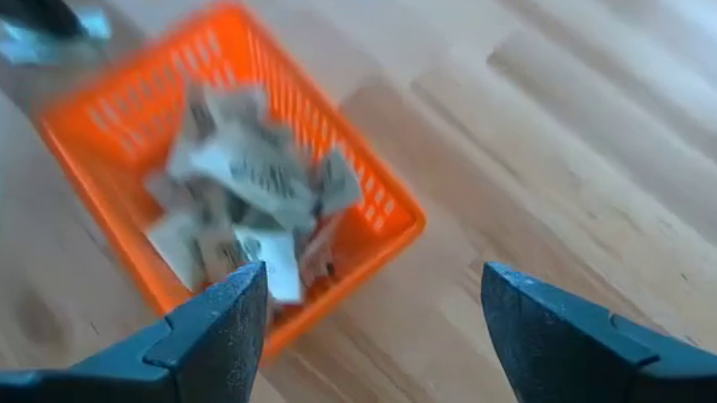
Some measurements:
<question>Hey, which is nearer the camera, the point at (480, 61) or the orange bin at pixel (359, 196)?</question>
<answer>orange bin at pixel (359, 196)</answer>
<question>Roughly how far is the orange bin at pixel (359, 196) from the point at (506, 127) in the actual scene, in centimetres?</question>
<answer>11.3</answer>
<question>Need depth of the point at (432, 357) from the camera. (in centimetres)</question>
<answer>22.6</answer>
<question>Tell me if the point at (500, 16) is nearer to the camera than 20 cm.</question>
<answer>no</answer>
